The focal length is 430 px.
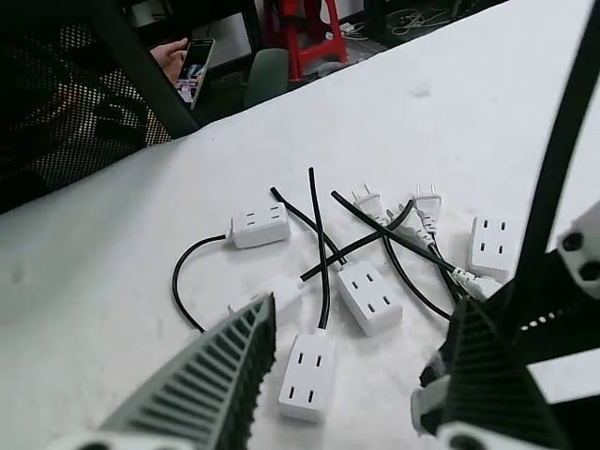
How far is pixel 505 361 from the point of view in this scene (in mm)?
97

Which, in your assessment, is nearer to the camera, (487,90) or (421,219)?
(421,219)

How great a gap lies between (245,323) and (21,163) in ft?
1.32

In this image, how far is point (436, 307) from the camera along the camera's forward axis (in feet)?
0.89

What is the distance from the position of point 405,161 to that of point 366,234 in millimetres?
86

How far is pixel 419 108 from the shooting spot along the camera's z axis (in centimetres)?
40.8

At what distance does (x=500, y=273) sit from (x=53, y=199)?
38.6 cm

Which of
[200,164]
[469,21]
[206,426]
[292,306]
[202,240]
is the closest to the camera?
[206,426]

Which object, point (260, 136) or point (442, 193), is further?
point (260, 136)

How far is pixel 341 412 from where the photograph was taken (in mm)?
243

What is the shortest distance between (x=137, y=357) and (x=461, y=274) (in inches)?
8.72

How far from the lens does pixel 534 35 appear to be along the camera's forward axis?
0.46 metres

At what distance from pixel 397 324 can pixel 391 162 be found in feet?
0.49

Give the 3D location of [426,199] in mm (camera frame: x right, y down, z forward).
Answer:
(106, -16, 335)

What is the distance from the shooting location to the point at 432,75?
0.44 m

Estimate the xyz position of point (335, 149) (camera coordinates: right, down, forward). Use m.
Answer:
(0.040, -0.064, 0.387)

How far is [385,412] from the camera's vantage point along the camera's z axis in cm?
24.0

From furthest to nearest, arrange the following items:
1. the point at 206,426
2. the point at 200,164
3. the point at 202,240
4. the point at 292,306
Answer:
the point at 200,164
the point at 202,240
the point at 292,306
the point at 206,426

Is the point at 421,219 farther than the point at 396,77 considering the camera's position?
No

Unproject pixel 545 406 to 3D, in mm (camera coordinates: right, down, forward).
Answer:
(50, 36, 83)

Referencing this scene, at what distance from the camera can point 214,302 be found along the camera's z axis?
30.2 cm

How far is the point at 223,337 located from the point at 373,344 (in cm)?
18.1

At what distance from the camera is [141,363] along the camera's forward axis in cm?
28.4
